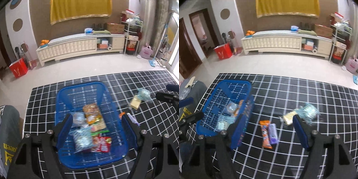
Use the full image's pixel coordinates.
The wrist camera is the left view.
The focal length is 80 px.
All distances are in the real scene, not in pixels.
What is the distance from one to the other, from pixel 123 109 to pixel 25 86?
1517mm

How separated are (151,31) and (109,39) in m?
0.98

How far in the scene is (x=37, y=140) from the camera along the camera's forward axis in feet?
0.20

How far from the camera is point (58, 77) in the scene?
1206 mm

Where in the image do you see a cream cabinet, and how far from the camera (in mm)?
(80, 45), 1359 mm

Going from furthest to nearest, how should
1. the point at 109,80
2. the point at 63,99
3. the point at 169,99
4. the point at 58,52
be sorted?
the point at 58,52 > the point at 109,80 > the point at 63,99 > the point at 169,99

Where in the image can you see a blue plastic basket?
[81,88]

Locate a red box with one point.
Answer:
[19, 69]

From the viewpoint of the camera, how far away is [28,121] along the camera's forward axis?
334 mm

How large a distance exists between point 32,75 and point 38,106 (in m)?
1.29

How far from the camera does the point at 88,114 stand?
1.085 ft

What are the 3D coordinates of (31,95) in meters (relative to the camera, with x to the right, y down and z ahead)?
(-0.366, 0.035, 0.443)

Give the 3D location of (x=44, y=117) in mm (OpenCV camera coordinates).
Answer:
(-221, 129, 350)

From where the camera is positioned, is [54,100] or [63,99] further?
[54,100]

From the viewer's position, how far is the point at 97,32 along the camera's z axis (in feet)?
4.09

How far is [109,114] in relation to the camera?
270 mm

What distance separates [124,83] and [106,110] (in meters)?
0.24

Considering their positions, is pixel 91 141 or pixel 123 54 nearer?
pixel 91 141

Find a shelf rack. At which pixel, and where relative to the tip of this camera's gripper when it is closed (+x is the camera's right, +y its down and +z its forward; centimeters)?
(128, 28), offset (67.9, -119.2, 100.4)

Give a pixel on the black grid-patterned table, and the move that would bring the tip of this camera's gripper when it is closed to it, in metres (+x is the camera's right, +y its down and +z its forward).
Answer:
(157,110), offset (0.331, 0.065, 0.187)

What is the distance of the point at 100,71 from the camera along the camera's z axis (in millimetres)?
1227

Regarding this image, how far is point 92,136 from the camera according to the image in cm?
27.1
